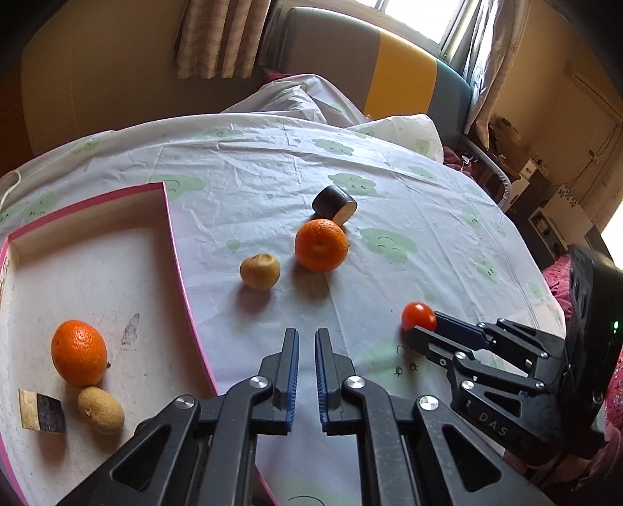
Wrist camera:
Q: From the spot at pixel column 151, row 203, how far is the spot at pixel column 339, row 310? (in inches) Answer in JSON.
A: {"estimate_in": 7.0}
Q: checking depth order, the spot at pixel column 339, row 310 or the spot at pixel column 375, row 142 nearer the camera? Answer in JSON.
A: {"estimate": "spot at pixel column 339, row 310"}
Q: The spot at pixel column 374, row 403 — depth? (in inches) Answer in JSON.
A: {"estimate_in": 2.7}
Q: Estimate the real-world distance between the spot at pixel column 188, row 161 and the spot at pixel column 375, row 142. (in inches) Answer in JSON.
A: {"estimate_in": 13.7}
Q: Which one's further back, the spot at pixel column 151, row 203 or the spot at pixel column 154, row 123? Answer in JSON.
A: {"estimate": "spot at pixel column 154, row 123"}
